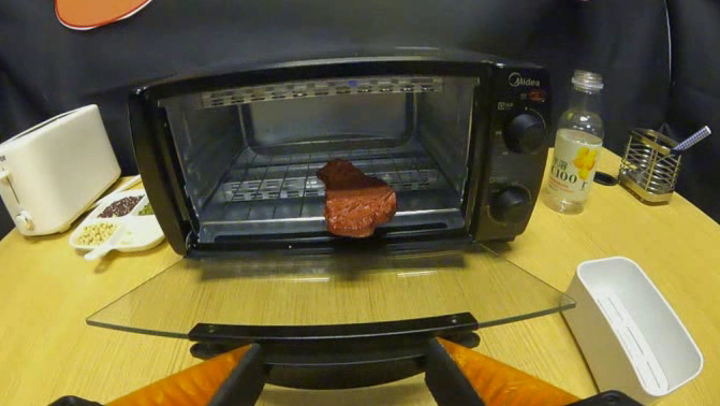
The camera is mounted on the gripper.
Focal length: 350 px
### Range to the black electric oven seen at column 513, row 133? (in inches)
8.7 in or so.

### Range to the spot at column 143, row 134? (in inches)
8.7 in or so.

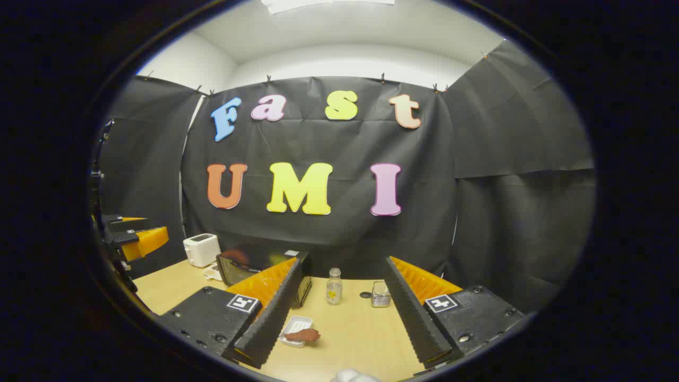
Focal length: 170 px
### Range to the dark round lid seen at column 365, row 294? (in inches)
23.8 in or so.

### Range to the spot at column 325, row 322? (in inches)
16.4 in or so.

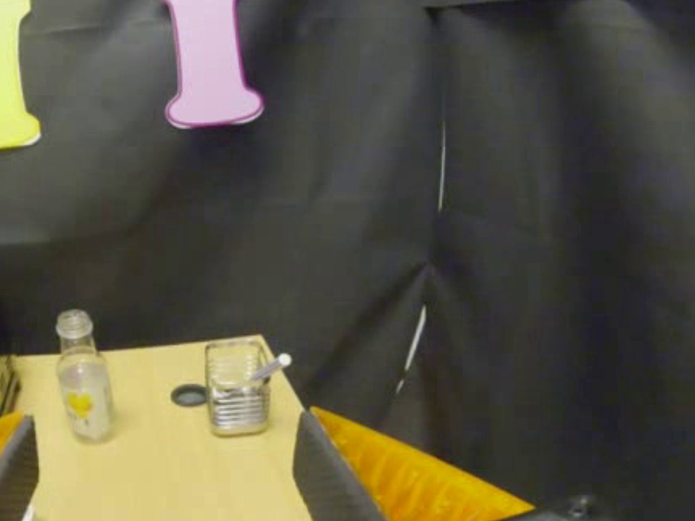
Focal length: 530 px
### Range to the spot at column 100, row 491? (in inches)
18.3 in or so.

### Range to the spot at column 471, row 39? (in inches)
32.6 in or so.

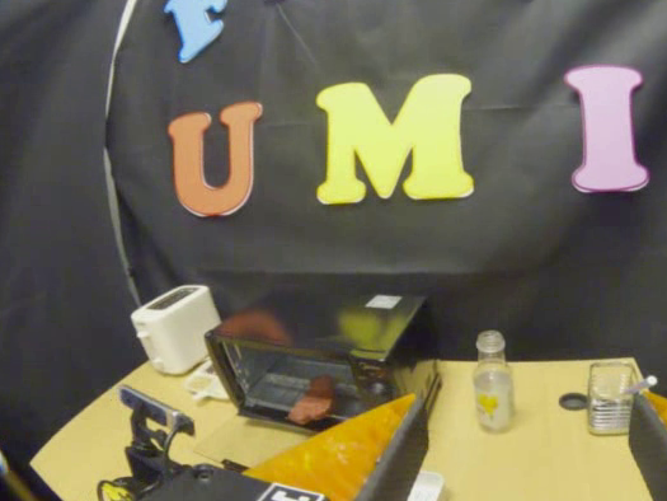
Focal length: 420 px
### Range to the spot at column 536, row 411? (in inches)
22.2 in or so.

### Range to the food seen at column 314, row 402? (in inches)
26.4 in or so.

